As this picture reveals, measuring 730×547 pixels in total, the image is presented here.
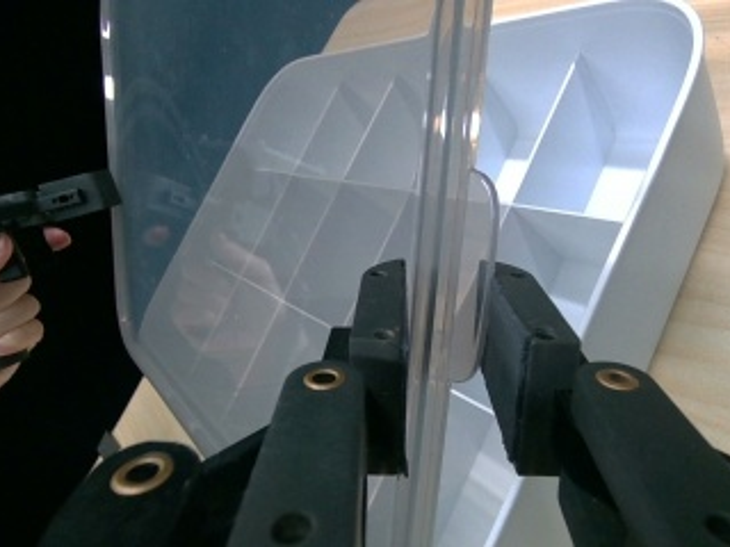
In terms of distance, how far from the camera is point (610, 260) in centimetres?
13.9

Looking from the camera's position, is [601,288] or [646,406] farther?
[601,288]

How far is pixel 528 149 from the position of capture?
280mm

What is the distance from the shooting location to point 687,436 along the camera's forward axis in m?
0.056

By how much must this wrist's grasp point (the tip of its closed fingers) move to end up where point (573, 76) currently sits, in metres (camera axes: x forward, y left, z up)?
(0.096, -0.073, 0.092)

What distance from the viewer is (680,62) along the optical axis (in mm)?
181

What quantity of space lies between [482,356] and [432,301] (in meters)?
0.016

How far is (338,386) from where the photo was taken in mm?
69

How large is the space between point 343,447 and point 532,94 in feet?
0.786

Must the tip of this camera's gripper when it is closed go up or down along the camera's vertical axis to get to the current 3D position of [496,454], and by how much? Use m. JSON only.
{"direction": "down", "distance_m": 0.075}

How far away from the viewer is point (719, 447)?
6.52 inches

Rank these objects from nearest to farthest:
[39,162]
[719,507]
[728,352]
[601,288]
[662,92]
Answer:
[719,507] < [601,288] < [728,352] < [662,92] < [39,162]

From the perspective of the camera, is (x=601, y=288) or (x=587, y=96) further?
(x=587, y=96)

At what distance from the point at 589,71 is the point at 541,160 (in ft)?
0.159

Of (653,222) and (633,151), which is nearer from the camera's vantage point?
(653,222)

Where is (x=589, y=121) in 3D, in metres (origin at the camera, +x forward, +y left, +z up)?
(0.222, -0.105, 0.070)

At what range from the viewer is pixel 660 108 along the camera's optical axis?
21.0 centimetres

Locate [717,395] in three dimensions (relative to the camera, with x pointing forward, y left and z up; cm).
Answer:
(17.2, -13.0, -4.5)

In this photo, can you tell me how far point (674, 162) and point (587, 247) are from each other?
0.181ft

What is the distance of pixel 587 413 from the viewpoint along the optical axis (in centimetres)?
6.4

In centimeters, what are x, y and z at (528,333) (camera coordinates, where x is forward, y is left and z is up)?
(7.4, -2.5, -0.9)

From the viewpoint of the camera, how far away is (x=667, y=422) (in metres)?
0.058

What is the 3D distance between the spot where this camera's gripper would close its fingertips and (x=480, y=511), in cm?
14.7

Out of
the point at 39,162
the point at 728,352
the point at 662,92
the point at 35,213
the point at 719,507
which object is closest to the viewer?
the point at 719,507

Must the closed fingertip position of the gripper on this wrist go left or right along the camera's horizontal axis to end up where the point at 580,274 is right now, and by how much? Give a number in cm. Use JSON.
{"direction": "right", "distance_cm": 8.3}

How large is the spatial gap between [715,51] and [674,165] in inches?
4.87

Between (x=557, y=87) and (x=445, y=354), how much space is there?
19.5 centimetres
